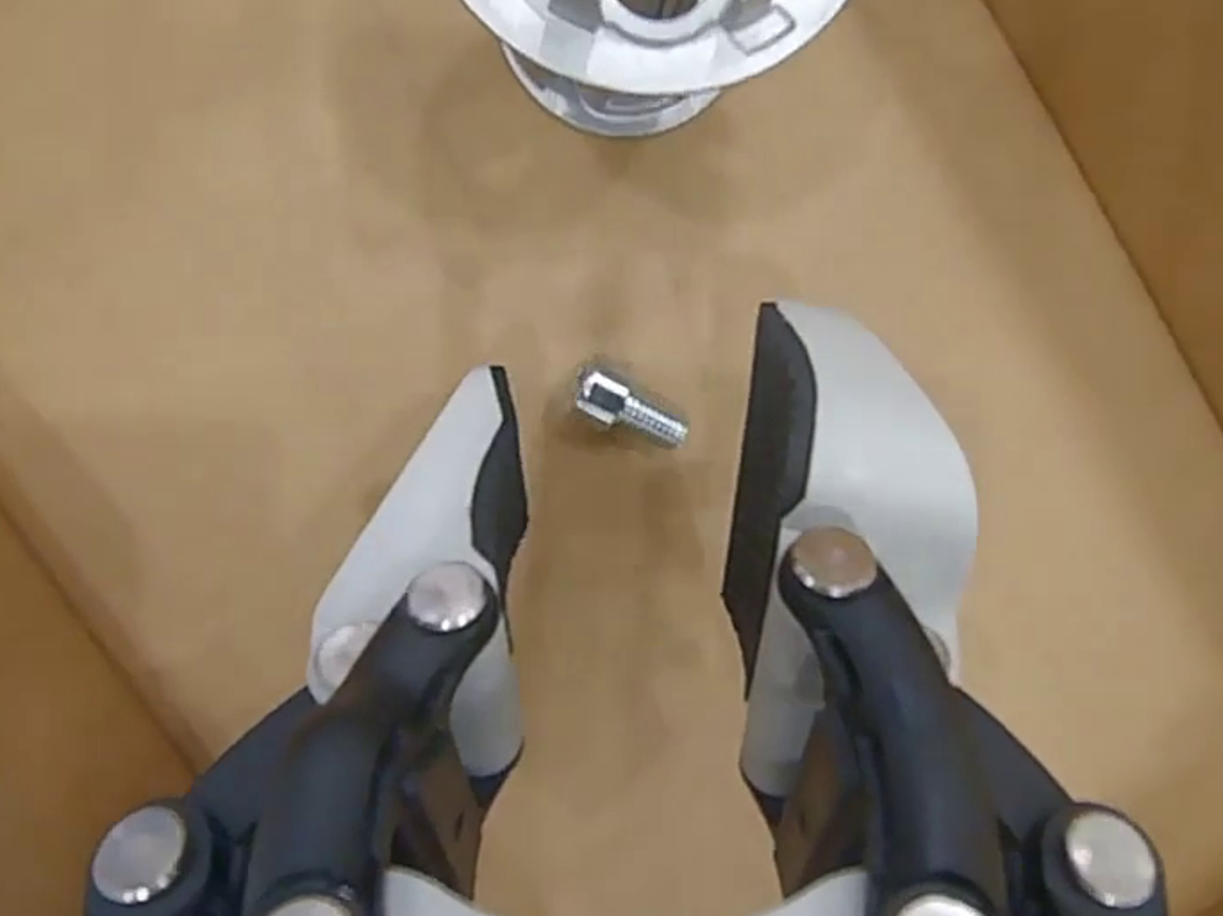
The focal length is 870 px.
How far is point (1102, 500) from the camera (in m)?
0.17
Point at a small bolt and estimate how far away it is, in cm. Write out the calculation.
Pixel: (607, 397)
Endpoints: (577, 373), (668, 447)
Size in the image = √((668 − 577)² + (447 − 373)²) = 117 px
Actual size ≈ 2.1 cm
Distance = focal length × actual size / size in the image = 870 × 2.1 / 117 = 15.6 cm
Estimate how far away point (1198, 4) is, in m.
0.12
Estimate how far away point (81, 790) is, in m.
0.13
